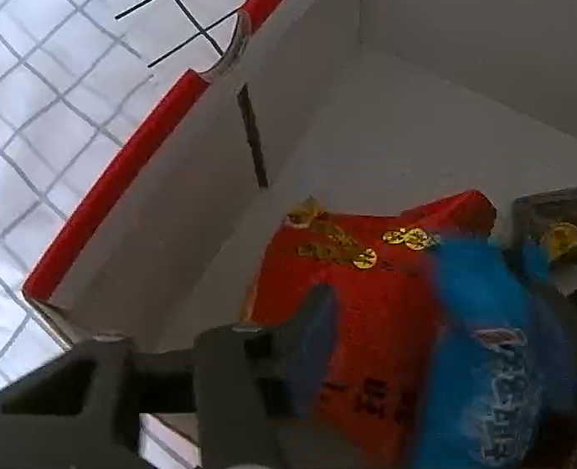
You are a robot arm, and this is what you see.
Checking: how far is the spot at (379,180) from my camera right now?
[A] 11.3 inches
[B] 7.0 inches
Answer: A
Say which is nearer to the lens: the spot at (387,14) or the spot at (177,249).
[A] the spot at (177,249)
[B] the spot at (387,14)
Answer: A
Give me the range from the camera to the spot at (95,385).
[A] 5.0 inches
[B] 3.4 inches
Answer: B
Let me know the depth of the spot at (507,165).
[A] 17.9 inches
[B] 11.1 inches
[C] 28.7 inches
Answer: B
how much farther is the spot at (246,182) compared to the spot at (243,46)
[A] 1.5 inches
[B] 4.6 inches
[C] 0.9 inches
[D] 2.6 inches
Answer: D
